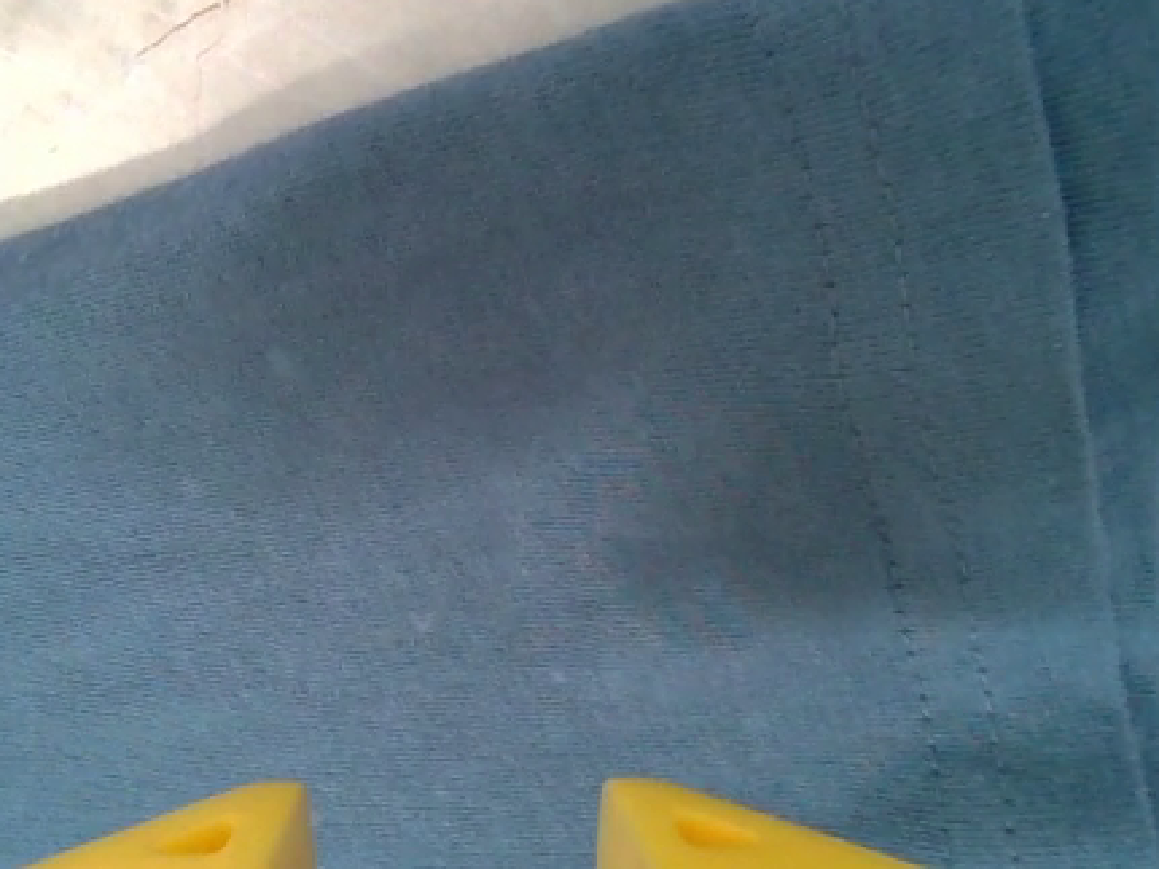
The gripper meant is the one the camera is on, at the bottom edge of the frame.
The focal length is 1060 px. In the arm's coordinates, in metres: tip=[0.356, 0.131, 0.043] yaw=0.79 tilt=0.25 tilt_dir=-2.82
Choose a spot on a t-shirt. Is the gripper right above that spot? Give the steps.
T-shirt: at (474, 488)
Where the gripper would land: (507, 654)
Offset right in the image ≈ -0.003 m
Offset up in the image ≈ 0.021 m
Image right, in the arm's axes = (cos(yaw), sin(yaw)) = (cos(0.79), sin(0.79)) = (0.704, 0.710)
Image up, in the arm's axes = (-sin(yaw), cos(yaw)) = (-0.710, 0.704)
Move = offset right × image right + offset up × image up = -0.003 × (0.704, 0.710) + 0.021 × (-0.710, 0.704) = (-0.017, 0.013) m
New position = tip + move = (0.356, 0.131) + (-0.017, 0.013) = (0.339, 0.144) m
Distance to move = √((-0.017)² + 0.013²) = 0.021 m
Lined up (within 0.02 m)? 0.021 ≥ 0.02, so no
